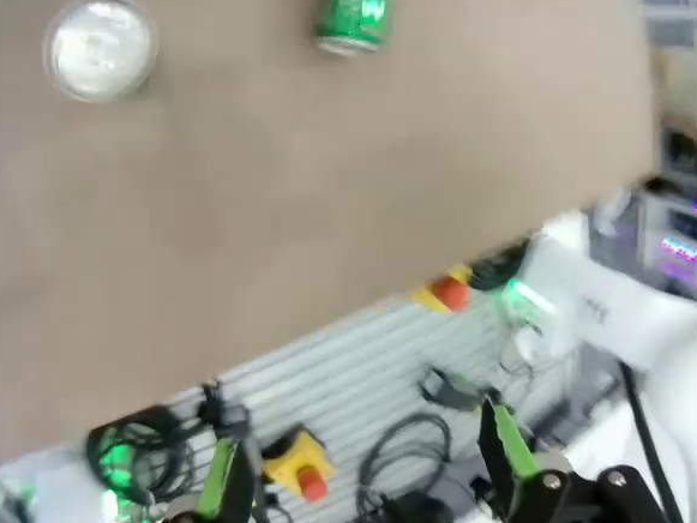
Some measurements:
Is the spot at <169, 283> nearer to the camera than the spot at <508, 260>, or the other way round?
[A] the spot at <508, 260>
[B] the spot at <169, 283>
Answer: B
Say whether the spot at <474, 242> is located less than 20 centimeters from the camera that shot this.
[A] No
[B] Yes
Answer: A
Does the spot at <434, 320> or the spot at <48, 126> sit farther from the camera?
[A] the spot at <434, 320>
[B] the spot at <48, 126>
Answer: A
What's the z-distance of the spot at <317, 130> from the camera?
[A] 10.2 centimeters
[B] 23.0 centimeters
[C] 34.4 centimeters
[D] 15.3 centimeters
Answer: C
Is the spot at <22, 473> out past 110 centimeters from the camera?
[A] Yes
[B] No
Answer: B
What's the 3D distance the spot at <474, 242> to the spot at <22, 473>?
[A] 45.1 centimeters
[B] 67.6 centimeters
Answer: B
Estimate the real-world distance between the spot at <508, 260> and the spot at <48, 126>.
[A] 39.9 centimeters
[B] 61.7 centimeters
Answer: B
